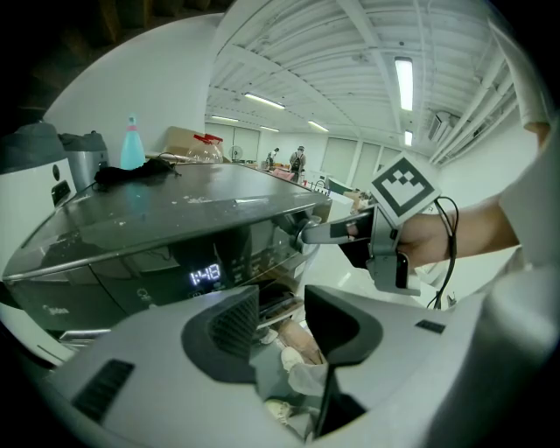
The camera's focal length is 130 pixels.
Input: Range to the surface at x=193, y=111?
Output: Around 107.7 centimeters.
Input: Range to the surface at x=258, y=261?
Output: Around 17.5 centimeters.
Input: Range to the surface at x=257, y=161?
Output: Around 628.1 centimeters.
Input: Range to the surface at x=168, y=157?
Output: Around 57.2 centimeters.
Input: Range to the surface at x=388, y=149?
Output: Around 384.6 centimeters.
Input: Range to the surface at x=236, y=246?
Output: Around 14.0 centimeters.
